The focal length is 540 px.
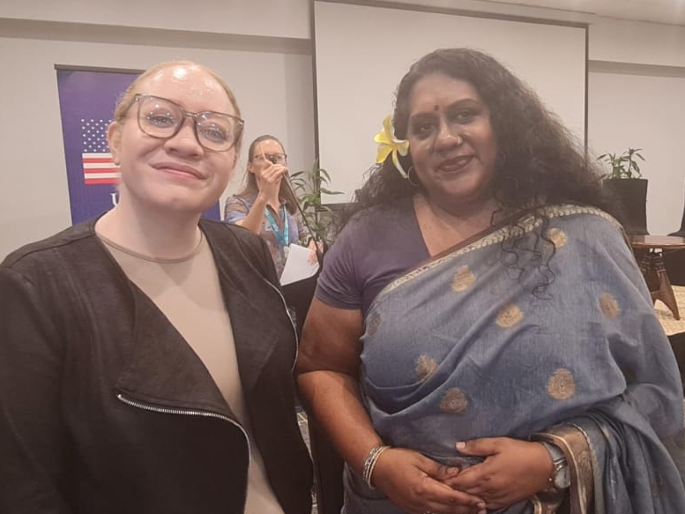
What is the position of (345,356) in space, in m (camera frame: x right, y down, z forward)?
(0.00, 0.20, 1.12)

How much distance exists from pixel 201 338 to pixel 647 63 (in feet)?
21.9

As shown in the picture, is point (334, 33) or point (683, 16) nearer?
point (334, 33)

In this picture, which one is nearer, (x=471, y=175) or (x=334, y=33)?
(x=471, y=175)

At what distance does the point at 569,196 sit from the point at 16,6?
374 centimetres

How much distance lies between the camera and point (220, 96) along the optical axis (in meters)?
0.90

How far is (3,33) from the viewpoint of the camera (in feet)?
11.6

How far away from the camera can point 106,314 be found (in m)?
0.80

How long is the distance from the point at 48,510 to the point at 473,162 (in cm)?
89

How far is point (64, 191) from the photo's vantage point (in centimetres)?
380

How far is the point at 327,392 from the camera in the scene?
1.10 metres

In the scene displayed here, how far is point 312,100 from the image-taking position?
15.0 ft

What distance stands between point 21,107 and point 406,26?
3084mm

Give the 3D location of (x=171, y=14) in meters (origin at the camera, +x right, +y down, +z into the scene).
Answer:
(-1.24, -1.75, 3.82)

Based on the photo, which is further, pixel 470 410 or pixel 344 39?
pixel 344 39

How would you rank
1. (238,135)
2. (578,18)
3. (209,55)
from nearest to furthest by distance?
(238,135), (209,55), (578,18)

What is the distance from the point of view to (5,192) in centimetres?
361

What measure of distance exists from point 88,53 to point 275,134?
4.96 feet

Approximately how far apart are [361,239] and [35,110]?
3.46 m

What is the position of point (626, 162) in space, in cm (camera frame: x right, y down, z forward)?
(323, -108, 631)

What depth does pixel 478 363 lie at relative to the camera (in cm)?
96

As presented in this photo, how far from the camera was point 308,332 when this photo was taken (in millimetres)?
1151

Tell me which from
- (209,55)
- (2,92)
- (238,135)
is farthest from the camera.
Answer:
(209,55)
